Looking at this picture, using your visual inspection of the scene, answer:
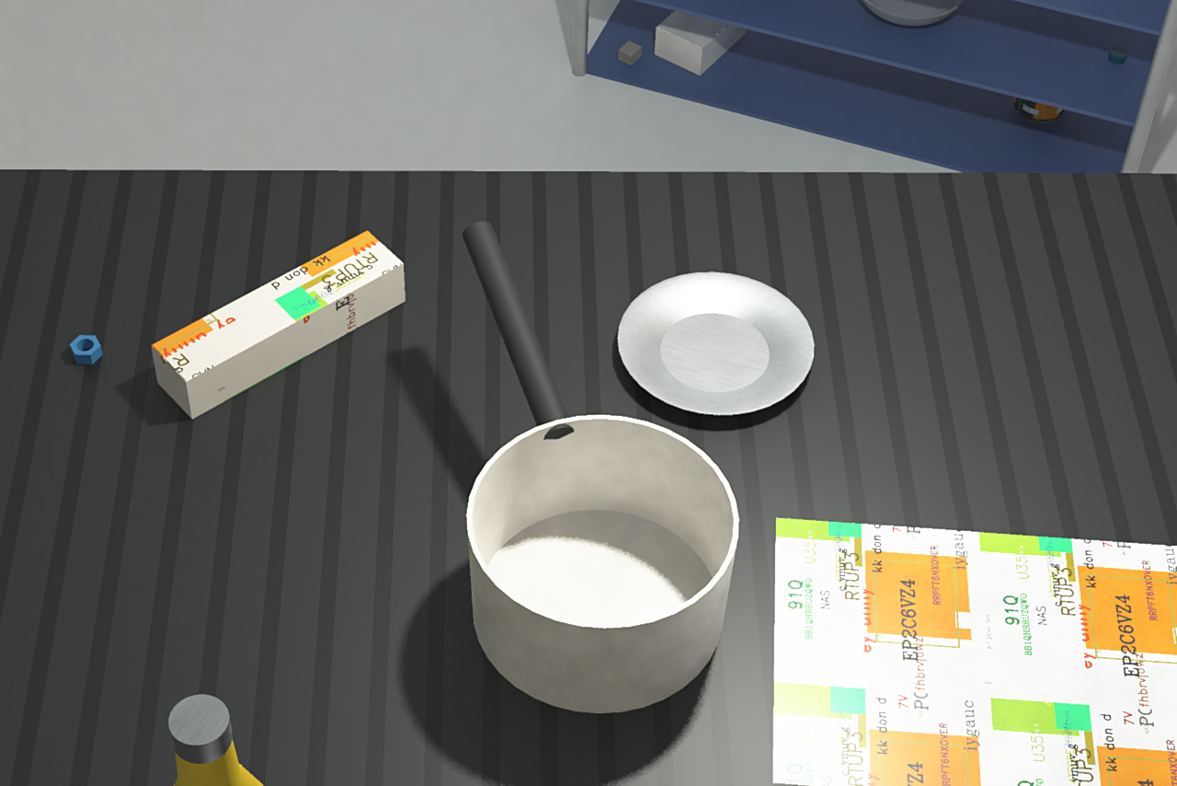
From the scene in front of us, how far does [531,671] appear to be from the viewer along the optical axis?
1332 mm

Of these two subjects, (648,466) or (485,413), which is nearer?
(648,466)

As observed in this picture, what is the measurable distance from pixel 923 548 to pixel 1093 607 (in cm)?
11.8

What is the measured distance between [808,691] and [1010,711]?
0.128m

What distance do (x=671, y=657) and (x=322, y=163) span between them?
1.539 meters

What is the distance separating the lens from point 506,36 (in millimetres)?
2921

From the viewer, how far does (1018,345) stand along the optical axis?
157.4 centimetres

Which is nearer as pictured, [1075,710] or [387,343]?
[1075,710]

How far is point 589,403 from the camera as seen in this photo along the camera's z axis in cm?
152.3

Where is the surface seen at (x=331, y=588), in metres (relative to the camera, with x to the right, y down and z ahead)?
(-0.170, 0.129, 1.406)

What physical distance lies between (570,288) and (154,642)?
424mm

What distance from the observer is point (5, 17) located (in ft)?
9.568

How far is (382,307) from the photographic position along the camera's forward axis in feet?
5.154

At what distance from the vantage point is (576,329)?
1571 mm

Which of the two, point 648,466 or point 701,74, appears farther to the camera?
point 701,74

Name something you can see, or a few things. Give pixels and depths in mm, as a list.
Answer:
- nut (85,344): 1541 mm
- plate (715,343): 1561 mm

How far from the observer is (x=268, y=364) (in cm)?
152.1

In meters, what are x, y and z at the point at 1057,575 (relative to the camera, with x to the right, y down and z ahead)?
(0.315, 0.123, 1.431)
